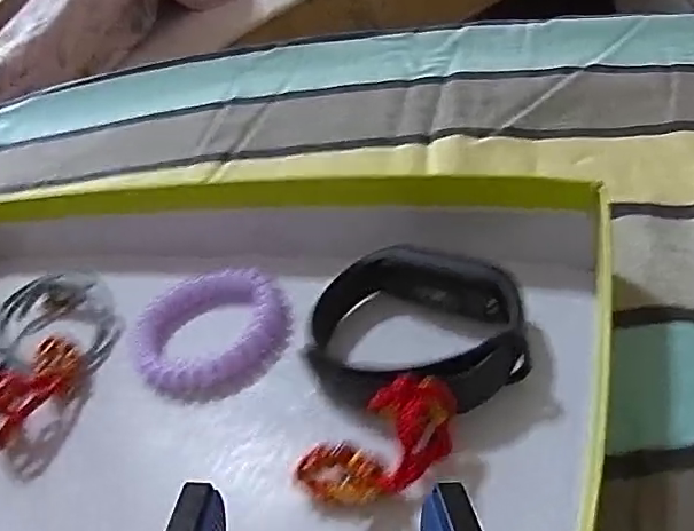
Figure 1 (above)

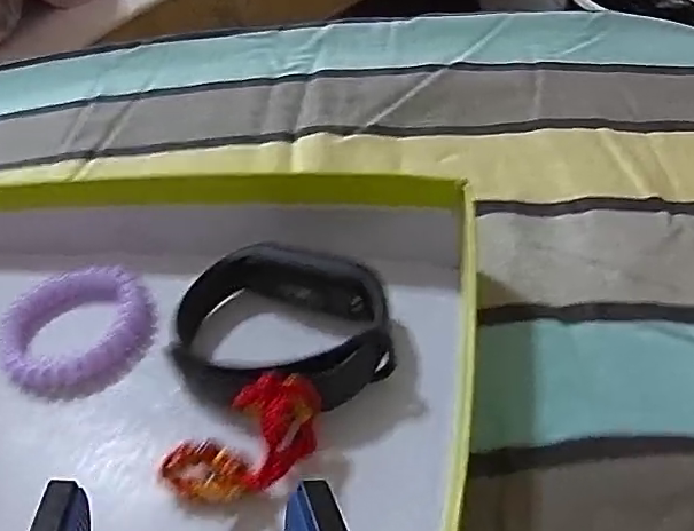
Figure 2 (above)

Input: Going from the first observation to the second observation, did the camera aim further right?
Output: yes
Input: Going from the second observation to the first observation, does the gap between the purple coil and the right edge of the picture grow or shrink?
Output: shrink
